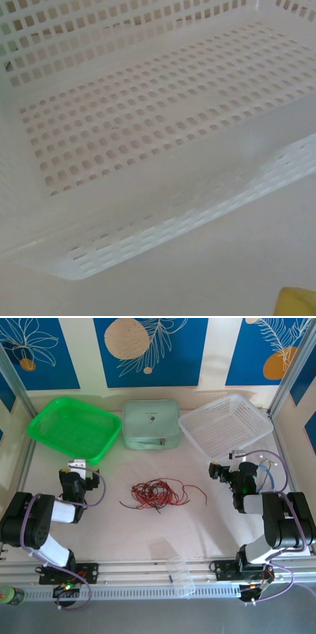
(1) Need the left-right offset of the white perforated basket seen at (128, 122) wrt the fingertips. Give it in centimeters. Leave out the unit. Use signs: + is right.
Solution: +0.5
(2) How far is the white perforated basket seen at (128, 122) from where the picture was taken (centimeters)? Leave out the unit.
Solution: 25.0
(3) As viewed from the wrist camera, by how much is the white perforated basket seen at (128, 122) above or below the gripper's line (centimeters)? Leave out the unit. Use signs: + is down.
Solution: -0.4
